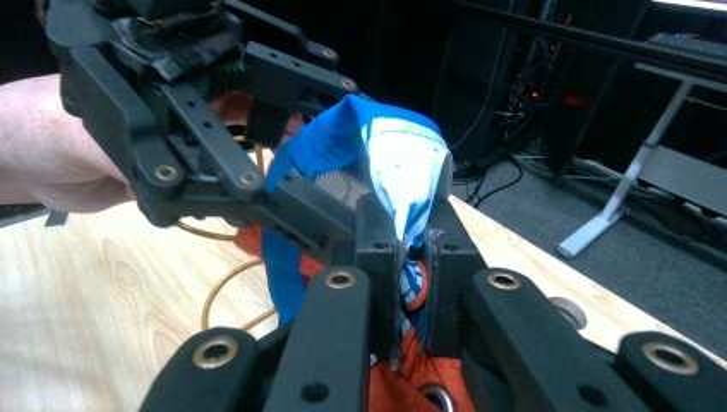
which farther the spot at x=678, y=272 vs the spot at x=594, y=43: The spot at x=678, y=272
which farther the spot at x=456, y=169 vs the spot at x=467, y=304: The spot at x=456, y=169
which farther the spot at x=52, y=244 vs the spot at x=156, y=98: The spot at x=52, y=244
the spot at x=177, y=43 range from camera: 119 mm
